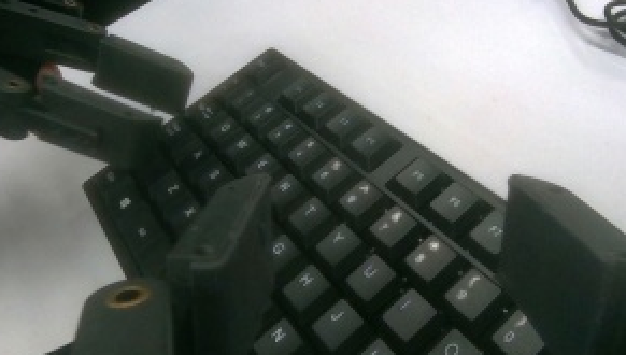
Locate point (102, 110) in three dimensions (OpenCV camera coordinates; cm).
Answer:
(-7.3, -2.3, 16.9)

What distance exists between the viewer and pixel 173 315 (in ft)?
0.215

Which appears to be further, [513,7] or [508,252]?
[513,7]

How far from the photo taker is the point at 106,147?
0.588ft

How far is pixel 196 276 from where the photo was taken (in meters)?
0.066

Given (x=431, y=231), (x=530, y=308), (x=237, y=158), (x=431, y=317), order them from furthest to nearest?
(x=237, y=158), (x=431, y=231), (x=431, y=317), (x=530, y=308)

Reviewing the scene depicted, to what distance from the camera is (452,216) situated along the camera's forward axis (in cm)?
16.3

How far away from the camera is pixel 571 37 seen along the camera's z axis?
23.5cm

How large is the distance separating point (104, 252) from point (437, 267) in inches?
6.53

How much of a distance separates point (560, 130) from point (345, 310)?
0.127 m

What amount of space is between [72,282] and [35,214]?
6.3 cm

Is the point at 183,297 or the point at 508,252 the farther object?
the point at 508,252

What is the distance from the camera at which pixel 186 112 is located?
26.0 centimetres

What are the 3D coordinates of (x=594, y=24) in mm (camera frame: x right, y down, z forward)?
(143, -77, 225)

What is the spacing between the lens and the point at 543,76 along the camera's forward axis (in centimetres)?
22.4

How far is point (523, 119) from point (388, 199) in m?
0.083

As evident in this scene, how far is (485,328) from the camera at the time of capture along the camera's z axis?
0.138 m

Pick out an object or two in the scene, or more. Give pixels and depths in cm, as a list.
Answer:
- letter keys [353,274]: 16.3 cm
